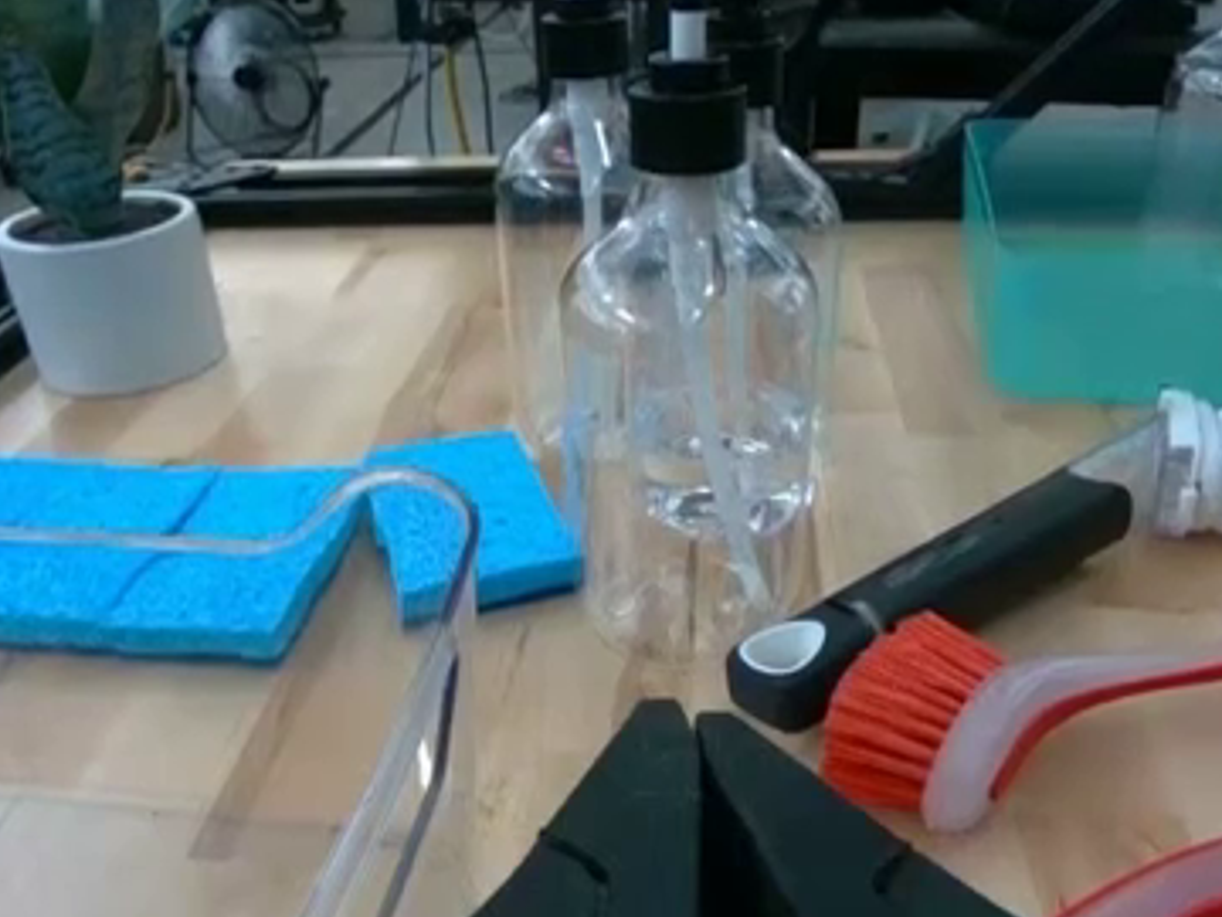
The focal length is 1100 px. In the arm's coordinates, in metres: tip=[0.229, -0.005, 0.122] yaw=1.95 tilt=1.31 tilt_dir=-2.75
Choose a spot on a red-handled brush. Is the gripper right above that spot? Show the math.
Red-handled brush: at (945, 711)
Going straight down, the gripper lands: below the picture
Gap right in the picture ~ 0.081 m
Gap up in the picture ~ 0.154 m
Picture right, in the arm's axes = (cos(yaw), sin(yaw)) = (cos(1.95), sin(1.95)) = (-0.370, 0.929)
Picture up, in the arm's axes = (-sin(yaw), cos(yaw)) = (-0.929, -0.370)
Move = gap right * picture right + gap up * picture up = 0.081 * (-0.370, 0.929) + 0.154 * (-0.929, -0.370) = (-0.173, 0.018) m
Target = tip + move = (0.229, -0.005) + (-0.173, 0.018) = (0.056, 0.013) m
Distance to move = sqrt((-0.173)**2 + 0.018**2) = 0.174 m
Lined up (within 0.02 m)? 0.174 >= 0.02, so no
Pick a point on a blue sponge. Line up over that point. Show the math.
Blue sponge: at (531, 551)
Going straight down, the gripper lands: below the picture
Gap right in the picture ~ -0.043 m
Gap up in the picture ~ 0.248 m
Picture right, in the arm's axes = (cos(yaw), sin(yaw)) = (cos(1.95), sin(1.95)) = (-0.370, 0.929)
Picture up, in the arm's axes = (-sin(yaw), cos(yaw)) = (-0.929, -0.370)
Move = gap right * picture right + gap up * picture up = -0.043 * (-0.370, 0.929) + 0.248 * (-0.929, -0.370) = (-0.214, -0.132) m
Target = tip + move = (0.229, -0.005) + (-0.214, -0.132) = (0.015, -0.137) m
Distance to move = sqrt((-0.214)**2 + (-0.132)**2) = 0.251 m
Lined up already (within 0.02 m)? 0.251 >= 0.02, so no
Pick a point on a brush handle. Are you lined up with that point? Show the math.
Brush handle: at (982, 568)
Going straight down, the gripper lands: below the picture
Gap right in the picture ~ 0.111 m
Gap up in the picture ~ 0.225 m
Picture right, in the arm's axes = (cos(yaw), sin(yaw)) = (cos(1.95), sin(1.95)) = (-0.370, 0.929)
Picture up, in the arm's axes = (-sin(yaw), cos(yaw)) = (-0.929, -0.370)
Move = gap right * picture right + gap up * picture up = 0.111 * (-0.370, 0.929) + 0.225 * (-0.929, -0.370) = (-0.250, 0.020) m
Target = tip + move = (0.229, -0.005) + (-0.250, 0.020) = (-0.021, 0.015) m
Distance to move = sqrt((-0.250)**2 + 0.020**2) = 0.251 m
Lined up (within 0.02 m)? 0.251 >= 0.02, so no
